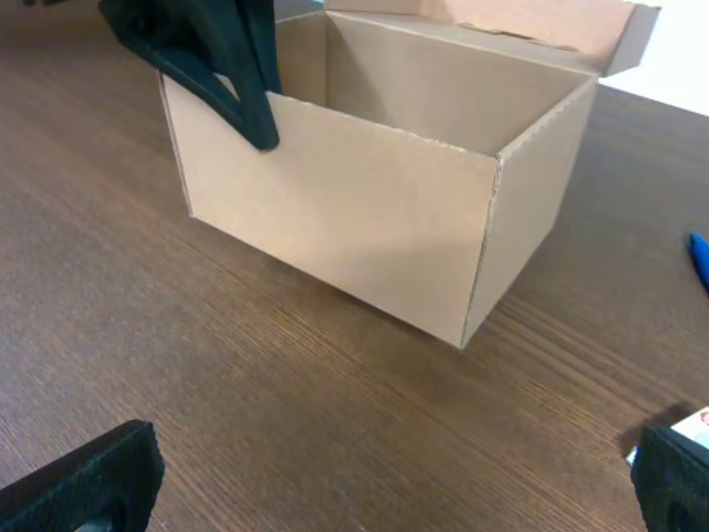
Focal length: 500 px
Find the depth of pixel x=113, y=314.
Answer: 31.5 cm
Give me the difference in range between pixel x=475, y=367 and pixel x=512, y=462, the first being farther.
Answer: 4.1 cm
I need to know if pixel x=544, y=332 is closer than 40 cm to the camera.
Answer: yes
